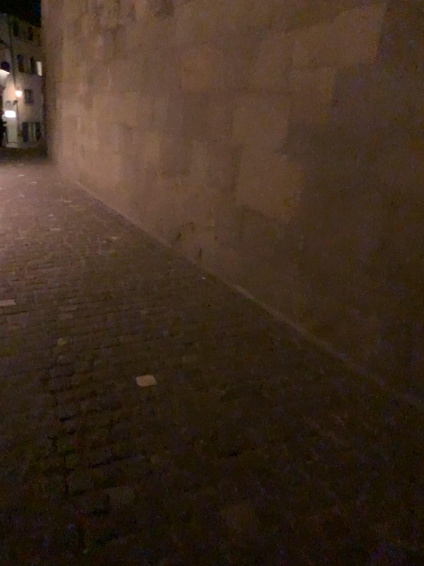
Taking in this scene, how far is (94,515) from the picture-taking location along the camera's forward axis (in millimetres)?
1568

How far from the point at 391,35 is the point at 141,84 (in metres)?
3.26

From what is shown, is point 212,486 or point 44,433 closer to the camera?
point 212,486

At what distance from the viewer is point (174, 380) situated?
2.33 metres

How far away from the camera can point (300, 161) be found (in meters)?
2.79

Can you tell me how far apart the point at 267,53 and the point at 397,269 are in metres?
1.66

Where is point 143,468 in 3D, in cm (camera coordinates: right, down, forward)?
(-25, 72, 177)

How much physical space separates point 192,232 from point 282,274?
4.24ft

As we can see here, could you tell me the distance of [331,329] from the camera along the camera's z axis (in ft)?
8.73

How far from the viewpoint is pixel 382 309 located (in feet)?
7.73

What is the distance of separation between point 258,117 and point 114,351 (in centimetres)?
178

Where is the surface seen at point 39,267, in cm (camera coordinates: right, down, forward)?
(-137, -7, 376)

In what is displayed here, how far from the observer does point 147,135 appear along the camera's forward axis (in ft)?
15.8

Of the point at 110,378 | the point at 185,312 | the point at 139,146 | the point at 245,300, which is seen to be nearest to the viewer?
the point at 110,378

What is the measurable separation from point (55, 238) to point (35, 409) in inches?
105

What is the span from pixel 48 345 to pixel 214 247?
63.8 inches

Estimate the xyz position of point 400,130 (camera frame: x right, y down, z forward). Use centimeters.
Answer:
(88, -68, 218)

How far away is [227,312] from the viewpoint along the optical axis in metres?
3.07

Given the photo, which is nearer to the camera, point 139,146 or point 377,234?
point 377,234

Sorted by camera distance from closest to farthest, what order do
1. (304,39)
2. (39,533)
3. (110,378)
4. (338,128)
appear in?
(39,533)
(110,378)
(338,128)
(304,39)

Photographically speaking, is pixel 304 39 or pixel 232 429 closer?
pixel 232 429

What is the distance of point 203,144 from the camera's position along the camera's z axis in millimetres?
3830

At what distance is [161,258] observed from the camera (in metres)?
4.06
